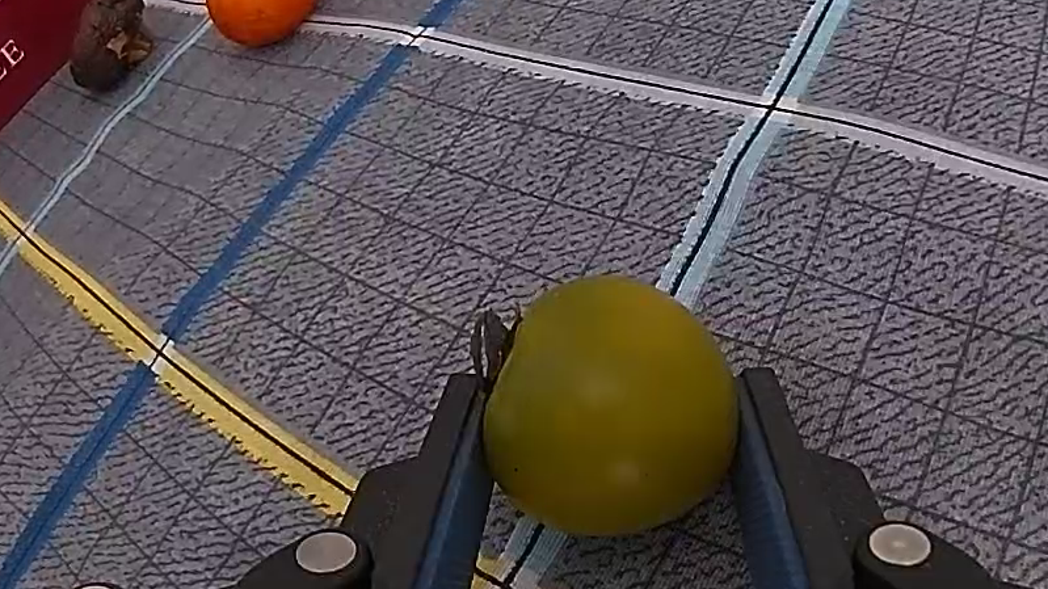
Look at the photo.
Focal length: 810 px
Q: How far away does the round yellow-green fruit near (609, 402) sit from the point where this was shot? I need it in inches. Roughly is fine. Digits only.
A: 4
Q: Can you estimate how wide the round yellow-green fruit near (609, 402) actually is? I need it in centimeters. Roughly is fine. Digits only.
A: 3
